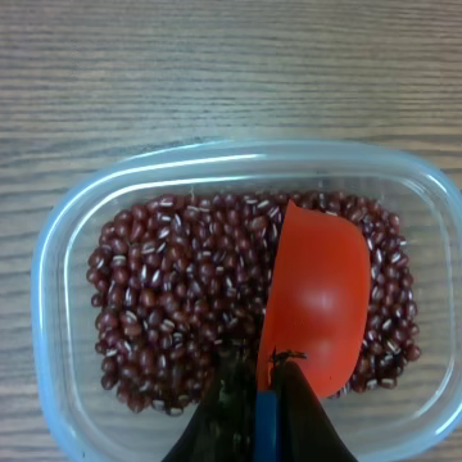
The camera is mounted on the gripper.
Identify whether the orange scoop at (320, 288) is left or right of the gripper in the image. right
how far in front of the tool tip is the orange scoop at (320, 288), along the approach
(Unit: cm) Number only. 2.9
